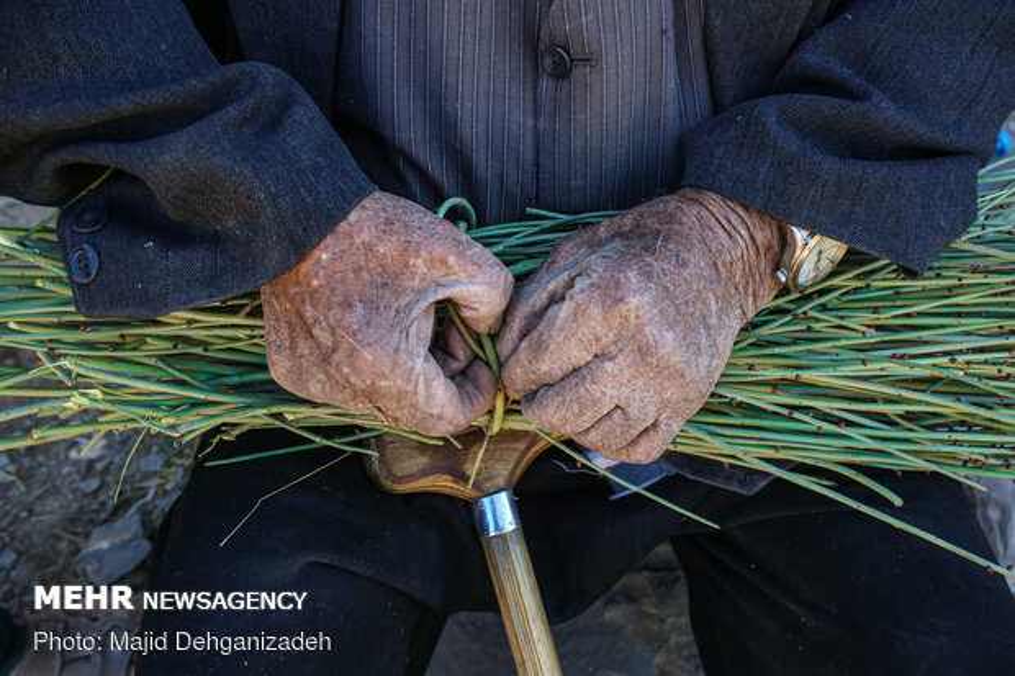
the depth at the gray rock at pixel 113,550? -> 99.2 centimeters
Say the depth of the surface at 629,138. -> 73.9 centimeters
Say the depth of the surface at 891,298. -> 74.7 centimeters
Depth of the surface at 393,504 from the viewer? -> 78.9 centimeters
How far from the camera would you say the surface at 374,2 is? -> 71.3 centimeters
